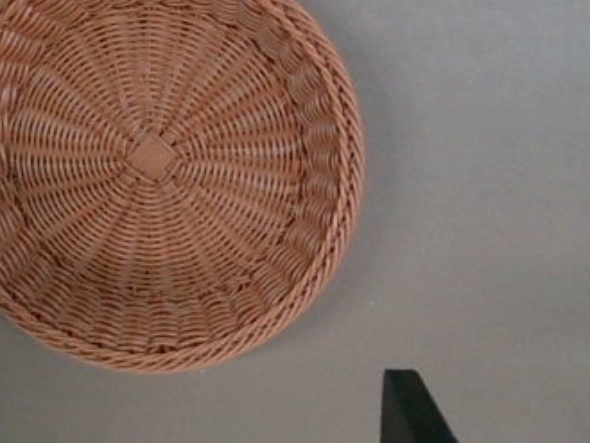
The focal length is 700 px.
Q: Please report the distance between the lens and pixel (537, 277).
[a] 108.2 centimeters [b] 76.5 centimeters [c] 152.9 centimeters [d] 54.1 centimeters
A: d
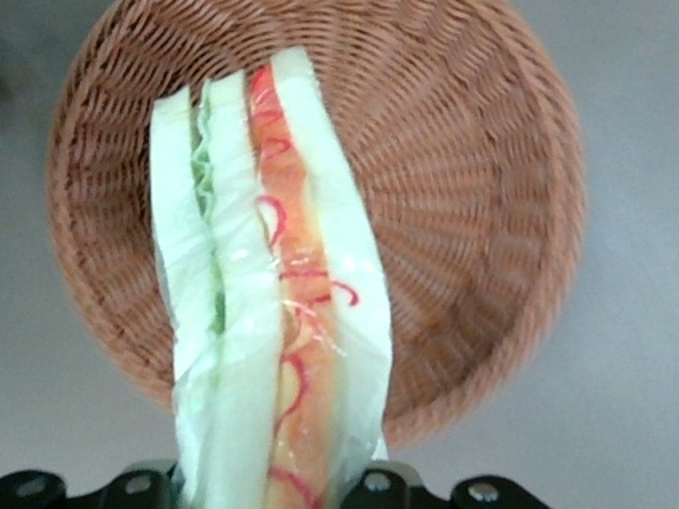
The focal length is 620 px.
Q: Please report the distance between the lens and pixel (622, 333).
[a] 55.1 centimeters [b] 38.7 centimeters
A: b
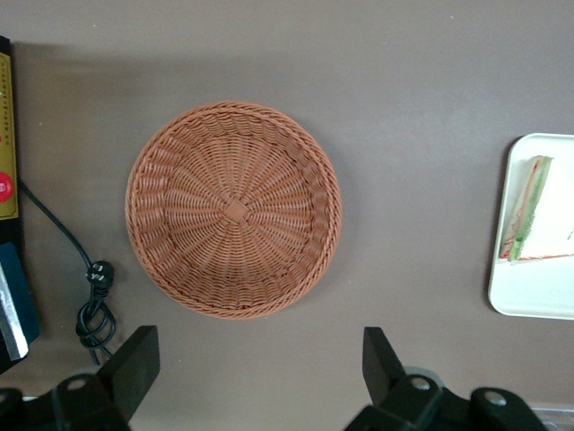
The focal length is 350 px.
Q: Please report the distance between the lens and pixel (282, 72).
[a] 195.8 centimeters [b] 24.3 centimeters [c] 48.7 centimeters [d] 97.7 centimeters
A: c
